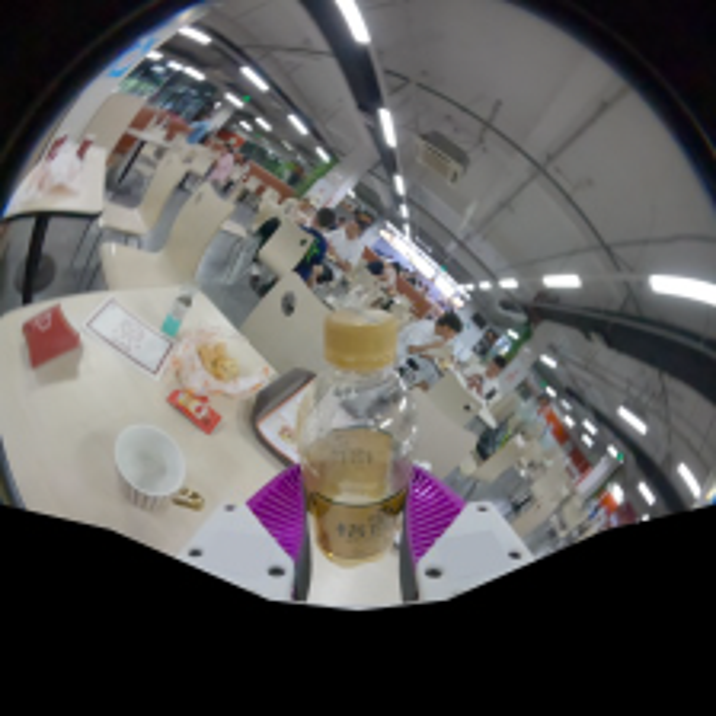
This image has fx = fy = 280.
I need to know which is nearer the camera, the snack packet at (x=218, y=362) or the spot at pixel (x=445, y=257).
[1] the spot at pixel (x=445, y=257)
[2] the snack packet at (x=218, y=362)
[2]
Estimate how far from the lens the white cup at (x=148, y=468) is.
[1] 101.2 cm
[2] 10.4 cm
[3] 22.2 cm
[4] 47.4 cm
[3]
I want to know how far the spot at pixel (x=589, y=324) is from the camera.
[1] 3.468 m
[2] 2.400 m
[1]
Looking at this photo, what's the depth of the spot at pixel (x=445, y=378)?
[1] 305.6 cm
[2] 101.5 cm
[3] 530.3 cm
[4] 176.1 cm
[4]
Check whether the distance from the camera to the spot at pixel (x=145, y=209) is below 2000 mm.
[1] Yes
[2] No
[1]
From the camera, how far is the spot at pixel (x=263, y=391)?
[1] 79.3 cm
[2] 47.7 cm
[2]
